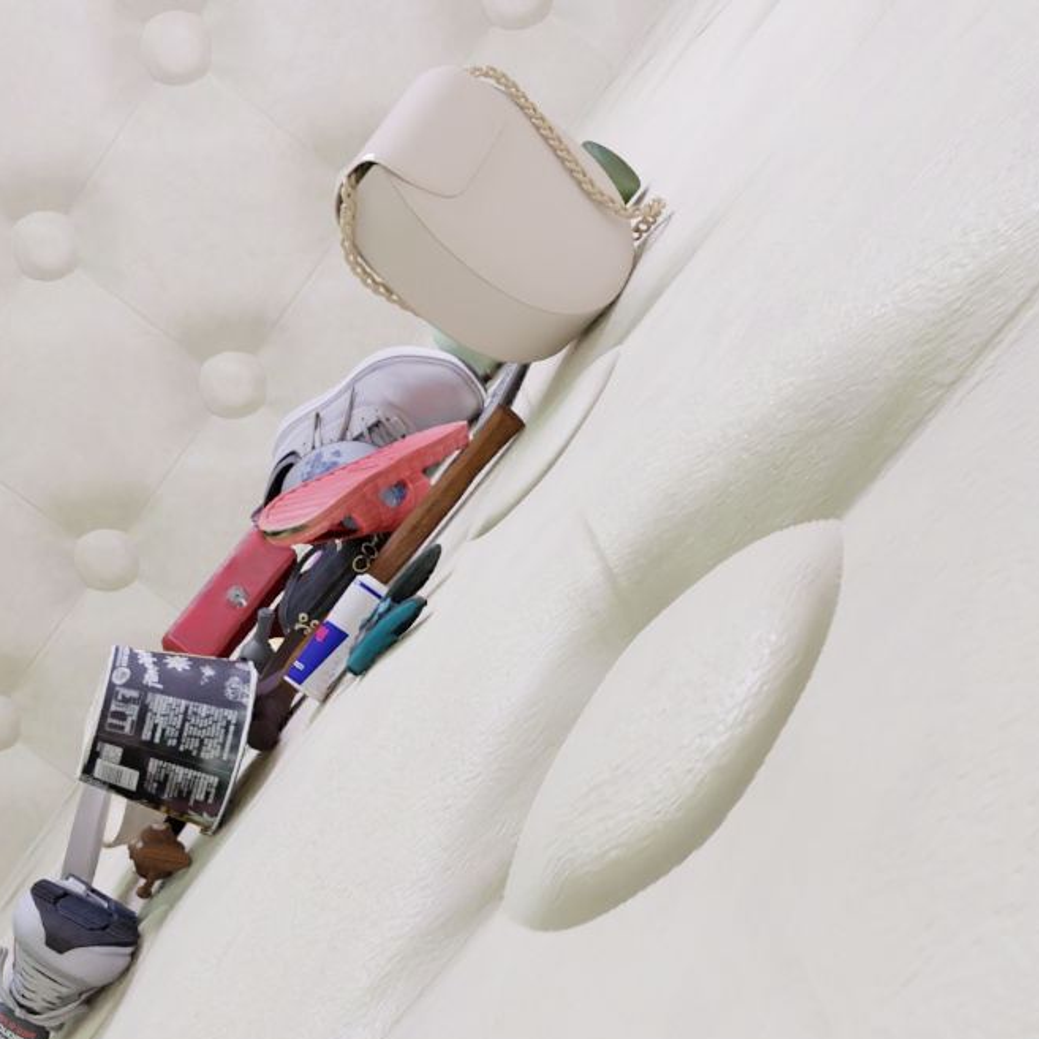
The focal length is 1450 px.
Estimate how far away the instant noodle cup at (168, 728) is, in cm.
108.4
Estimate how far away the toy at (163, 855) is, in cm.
112.5
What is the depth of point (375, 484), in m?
1.14
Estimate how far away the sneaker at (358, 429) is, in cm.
132.7
